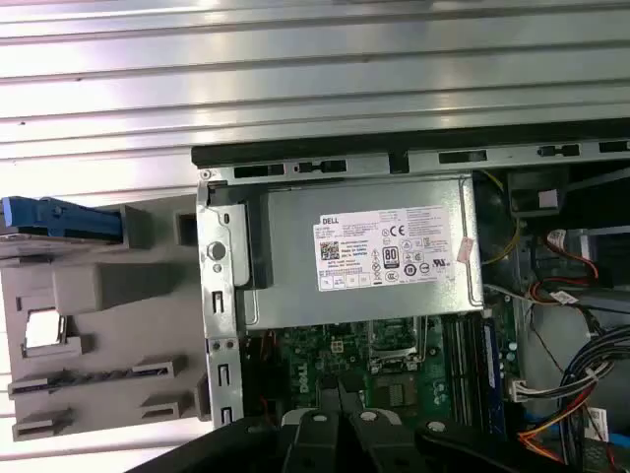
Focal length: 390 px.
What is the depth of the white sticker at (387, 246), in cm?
22.2
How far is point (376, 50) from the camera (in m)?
0.39
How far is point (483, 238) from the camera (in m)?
0.37
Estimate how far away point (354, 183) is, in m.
0.22
